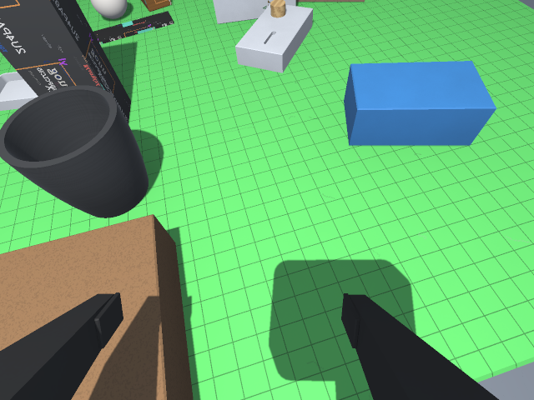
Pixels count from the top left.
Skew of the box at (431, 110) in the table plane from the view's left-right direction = 3°
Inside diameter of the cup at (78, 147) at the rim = 0.058 m
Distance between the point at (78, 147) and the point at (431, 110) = 0.246 m
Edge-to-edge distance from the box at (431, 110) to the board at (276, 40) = 0.069 m
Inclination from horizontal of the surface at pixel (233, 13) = 90°
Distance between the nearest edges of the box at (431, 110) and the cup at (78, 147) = 0.150 m
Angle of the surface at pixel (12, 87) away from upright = 90°
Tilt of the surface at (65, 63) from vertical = 0°
